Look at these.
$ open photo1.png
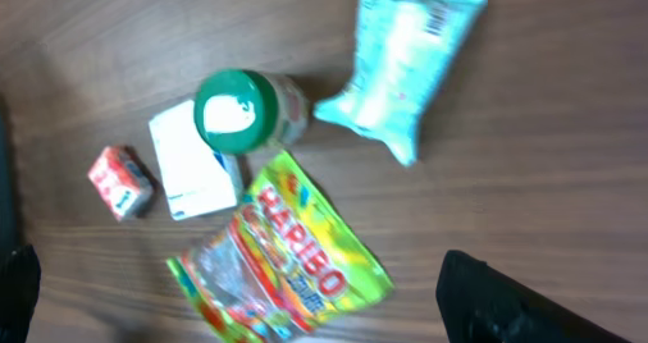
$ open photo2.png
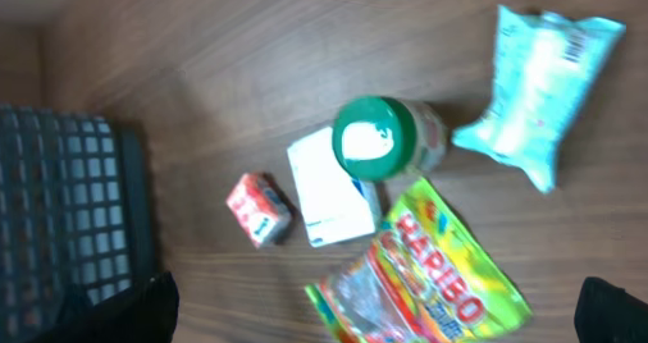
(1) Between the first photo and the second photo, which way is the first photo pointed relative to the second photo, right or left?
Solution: Right.
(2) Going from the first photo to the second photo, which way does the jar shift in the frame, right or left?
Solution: Right.
